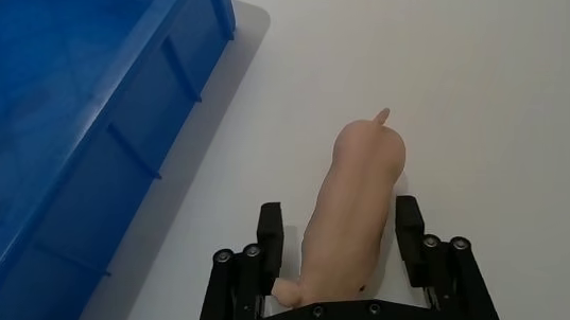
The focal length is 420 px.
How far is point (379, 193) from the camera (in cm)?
16.5
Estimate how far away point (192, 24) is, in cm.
20.0
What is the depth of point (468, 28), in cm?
25.9
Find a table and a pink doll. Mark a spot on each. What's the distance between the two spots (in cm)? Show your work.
Table: pixel (499, 13), depth ~ 26.6 cm
Pink doll: pixel (350, 197), depth ~ 16.0 cm
Gap across the image ~ 13.9 cm
Depth gap = 26.6 - 16.0 = 10.6 cm
Straight-line distance = sqrt(gap across the image**2 + depth gap**2) = sqrt(13.9**2 + 10.6**2) = 17.5 cm
